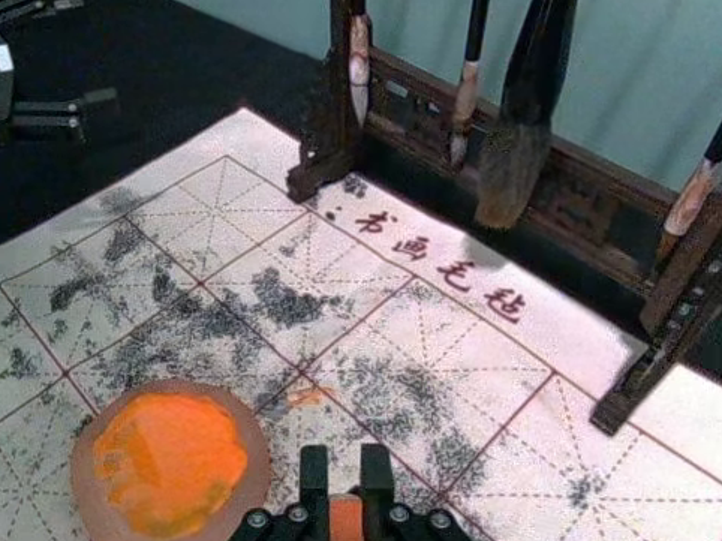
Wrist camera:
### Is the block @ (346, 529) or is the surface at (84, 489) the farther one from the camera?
the surface at (84, 489)

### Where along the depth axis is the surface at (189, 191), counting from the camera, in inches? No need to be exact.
approx. 17 inches

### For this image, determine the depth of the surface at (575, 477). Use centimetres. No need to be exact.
approx. 29 centimetres

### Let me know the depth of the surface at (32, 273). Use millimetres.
approx. 386 millimetres

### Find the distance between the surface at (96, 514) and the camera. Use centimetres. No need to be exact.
approx. 27 centimetres

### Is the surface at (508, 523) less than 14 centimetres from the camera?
no

